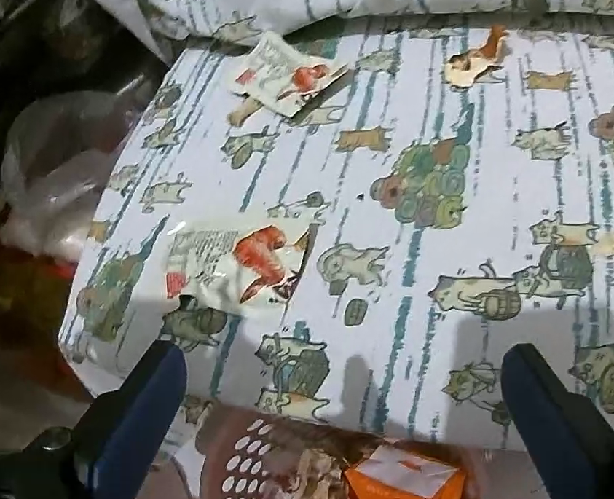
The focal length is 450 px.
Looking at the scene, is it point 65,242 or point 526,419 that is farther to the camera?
point 65,242

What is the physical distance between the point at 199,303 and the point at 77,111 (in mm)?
401

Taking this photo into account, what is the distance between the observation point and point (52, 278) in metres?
0.585

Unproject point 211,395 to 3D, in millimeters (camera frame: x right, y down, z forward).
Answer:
(-61, 92, 267)

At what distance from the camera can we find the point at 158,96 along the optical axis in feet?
1.530

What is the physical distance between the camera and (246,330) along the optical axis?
0.281 metres

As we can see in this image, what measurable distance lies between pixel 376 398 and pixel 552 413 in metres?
0.159

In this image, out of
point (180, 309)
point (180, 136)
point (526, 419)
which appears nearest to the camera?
point (526, 419)

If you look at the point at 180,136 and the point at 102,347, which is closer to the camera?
the point at 102,347

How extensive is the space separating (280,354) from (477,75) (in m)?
0.256

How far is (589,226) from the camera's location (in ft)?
0.762

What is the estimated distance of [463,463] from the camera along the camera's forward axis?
0.337 metres

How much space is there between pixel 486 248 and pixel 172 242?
0.226 meters

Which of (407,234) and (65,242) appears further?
(65,242)

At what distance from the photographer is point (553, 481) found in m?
0.073

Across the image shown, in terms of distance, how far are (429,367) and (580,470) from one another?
0.168m

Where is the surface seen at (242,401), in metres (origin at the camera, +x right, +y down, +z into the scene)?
(-0.039, 0.091, 0.258)

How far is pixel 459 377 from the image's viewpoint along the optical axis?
0.222 meters

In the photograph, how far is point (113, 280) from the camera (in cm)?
34.6

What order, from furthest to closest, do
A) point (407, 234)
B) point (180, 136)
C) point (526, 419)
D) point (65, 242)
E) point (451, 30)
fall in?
point (65, 242) → point (180, 136) → point (451, 30) → point (407, 234) → point (526, 419)

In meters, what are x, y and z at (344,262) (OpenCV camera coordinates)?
(0.023, 0.008, 0.282)

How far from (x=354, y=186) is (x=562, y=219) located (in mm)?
144

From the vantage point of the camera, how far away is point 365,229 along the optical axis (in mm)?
290
